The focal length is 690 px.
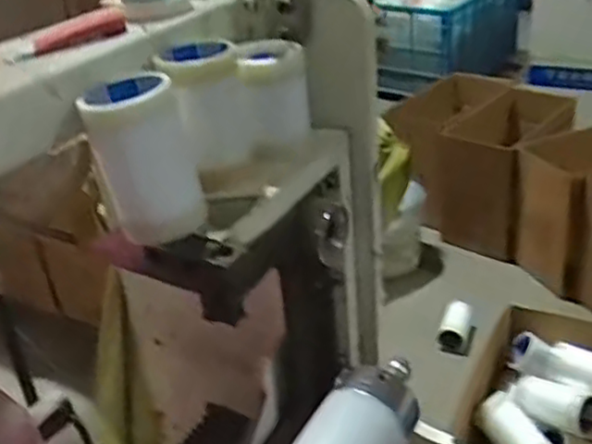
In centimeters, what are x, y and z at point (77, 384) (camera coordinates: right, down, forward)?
(-58.8, 43.6, 187.4)

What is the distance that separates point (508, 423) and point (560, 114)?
34.24 inches

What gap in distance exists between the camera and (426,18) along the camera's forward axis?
1845mm

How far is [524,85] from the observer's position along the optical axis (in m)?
1.87

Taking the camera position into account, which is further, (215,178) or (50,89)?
(215,178)

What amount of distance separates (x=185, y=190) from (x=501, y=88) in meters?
1.45

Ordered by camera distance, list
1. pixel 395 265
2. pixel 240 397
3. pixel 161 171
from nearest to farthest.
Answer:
pixel 161 171
pixel 240 397
pixel 395 265

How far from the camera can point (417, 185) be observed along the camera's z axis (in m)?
2.03

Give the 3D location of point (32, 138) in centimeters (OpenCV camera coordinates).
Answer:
(-22.6, -7.2, 59.2)

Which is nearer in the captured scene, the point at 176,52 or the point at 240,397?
the point at 176,52

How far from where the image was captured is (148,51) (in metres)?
0.66

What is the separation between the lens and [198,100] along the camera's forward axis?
689 mm

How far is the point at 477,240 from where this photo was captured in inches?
86.26

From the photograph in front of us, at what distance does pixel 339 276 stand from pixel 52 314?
1.19 metres

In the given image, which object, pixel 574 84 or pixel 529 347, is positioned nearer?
pixel 529 347

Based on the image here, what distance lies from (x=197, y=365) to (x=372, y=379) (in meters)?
0.74

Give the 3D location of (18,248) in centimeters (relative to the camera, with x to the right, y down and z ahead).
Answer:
(-72.6, 6.8, 181.2)

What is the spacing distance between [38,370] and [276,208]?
4.442 feet

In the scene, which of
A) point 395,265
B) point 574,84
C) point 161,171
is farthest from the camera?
point 395,265

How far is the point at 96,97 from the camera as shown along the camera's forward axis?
0.63 m

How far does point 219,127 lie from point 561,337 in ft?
3.24

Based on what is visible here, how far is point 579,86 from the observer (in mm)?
1816

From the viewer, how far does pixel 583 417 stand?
1291 mm
